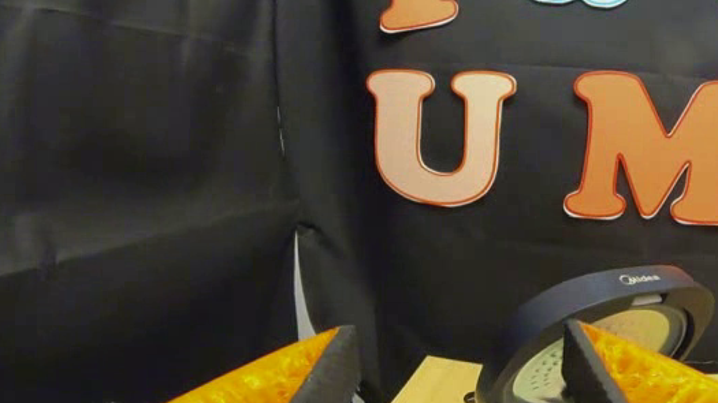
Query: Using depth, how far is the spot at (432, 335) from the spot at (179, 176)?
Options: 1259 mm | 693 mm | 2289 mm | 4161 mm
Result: 693 mm
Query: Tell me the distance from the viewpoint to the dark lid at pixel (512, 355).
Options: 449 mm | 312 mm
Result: 312 mm
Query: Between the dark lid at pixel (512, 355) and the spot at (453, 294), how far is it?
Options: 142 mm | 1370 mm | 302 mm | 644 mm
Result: 644 mm
